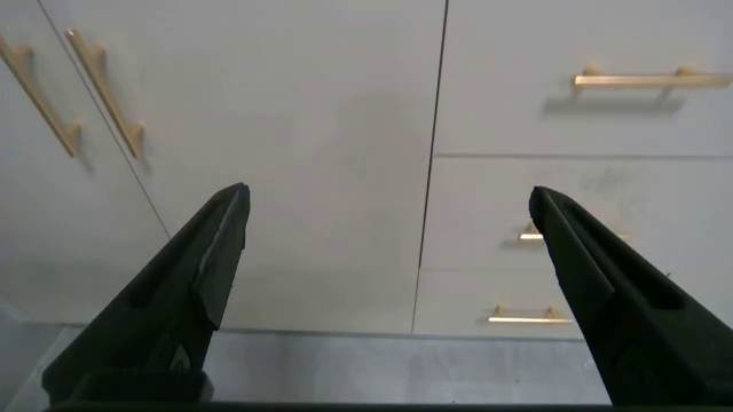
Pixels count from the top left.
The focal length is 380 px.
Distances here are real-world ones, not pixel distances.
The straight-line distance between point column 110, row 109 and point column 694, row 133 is sixty-three centimetres.
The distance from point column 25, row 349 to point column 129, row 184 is sixty centimetres.
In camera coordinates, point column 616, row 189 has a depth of forty-five centimetres.
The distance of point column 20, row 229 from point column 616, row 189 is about eighty-seven centimetres.
